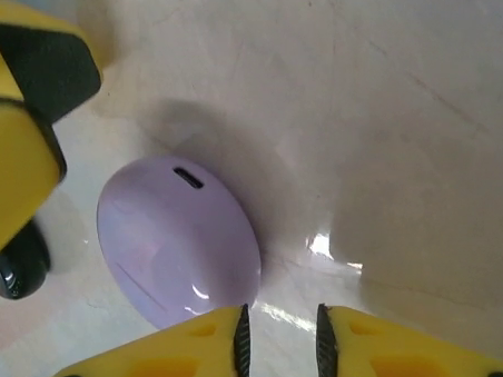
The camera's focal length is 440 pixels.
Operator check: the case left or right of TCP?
left
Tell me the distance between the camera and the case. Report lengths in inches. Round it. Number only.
4
